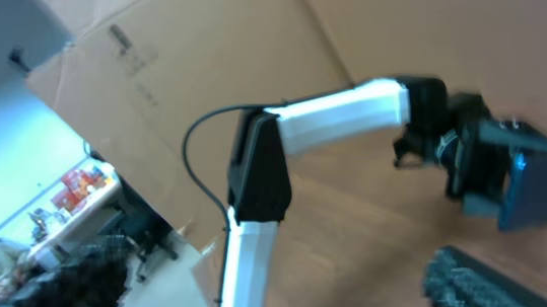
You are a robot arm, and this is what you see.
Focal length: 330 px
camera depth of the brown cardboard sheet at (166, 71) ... 91.2 centimeters.
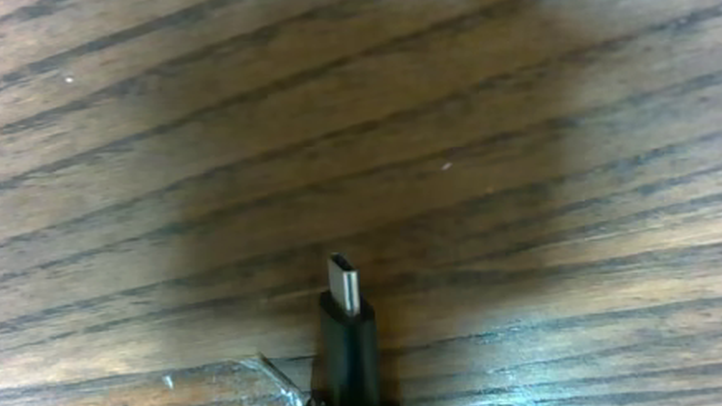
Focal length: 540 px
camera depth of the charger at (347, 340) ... 8.5 centimeters.
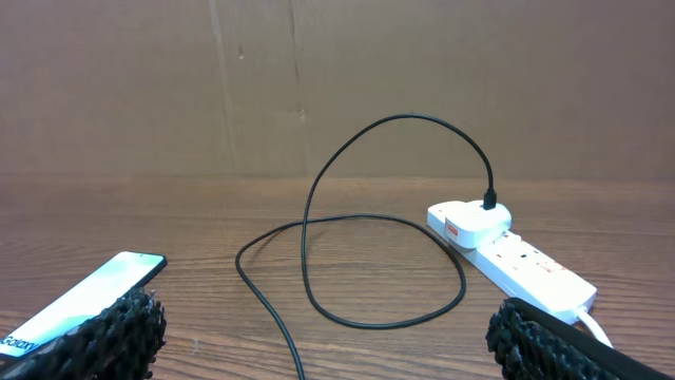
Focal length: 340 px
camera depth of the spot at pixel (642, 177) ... 55.9 centimeters.
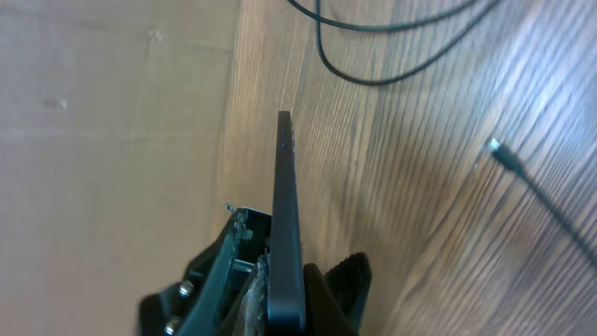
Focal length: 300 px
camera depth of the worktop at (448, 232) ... 27.8 centimeters.
